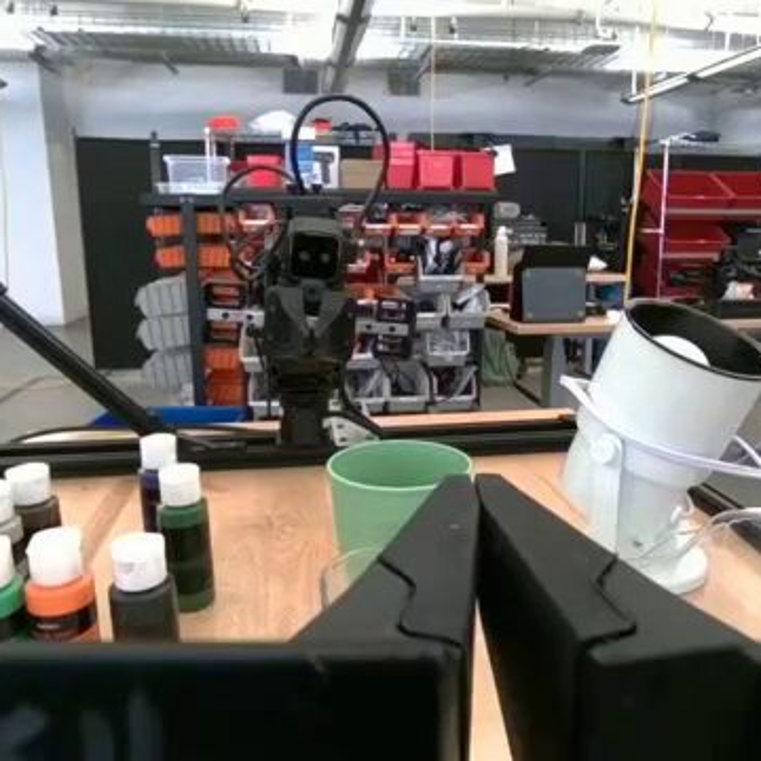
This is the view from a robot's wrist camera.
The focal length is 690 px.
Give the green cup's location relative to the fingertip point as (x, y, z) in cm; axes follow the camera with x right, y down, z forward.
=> -2.5, 5.1, 25.8
